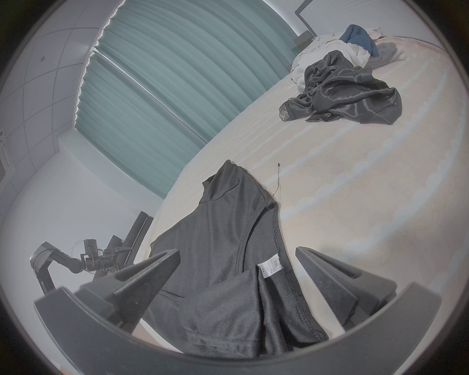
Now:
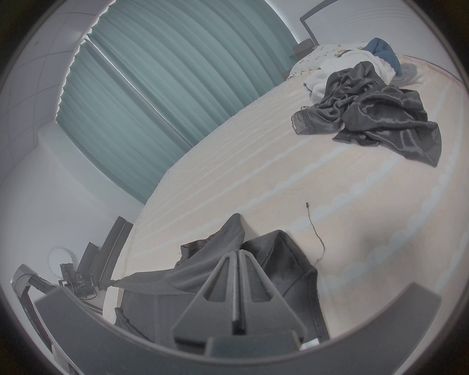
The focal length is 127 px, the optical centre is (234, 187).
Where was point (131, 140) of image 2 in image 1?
[150, 141]
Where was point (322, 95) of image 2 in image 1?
[303, 86]
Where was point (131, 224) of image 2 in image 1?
[152, 217]
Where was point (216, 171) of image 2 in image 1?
[224, 158]
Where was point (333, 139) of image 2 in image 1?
[306, 120]
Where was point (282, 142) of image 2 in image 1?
[272, 129]
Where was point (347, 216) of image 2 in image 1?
[303, 169]
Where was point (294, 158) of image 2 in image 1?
[277, 139]
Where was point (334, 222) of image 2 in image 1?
[294, 174]
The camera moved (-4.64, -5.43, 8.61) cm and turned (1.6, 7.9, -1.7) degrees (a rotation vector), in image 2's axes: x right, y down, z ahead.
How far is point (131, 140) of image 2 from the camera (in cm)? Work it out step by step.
Same point in image 1: (150, 141)
Lens distortion: too large to triangulate
Depth ≈ 139.4 cm
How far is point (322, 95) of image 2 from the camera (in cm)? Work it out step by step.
Same point in image 1: (303, 86)
Lens distortion: too large to triangulate
Depth ≈ 24.3 cm
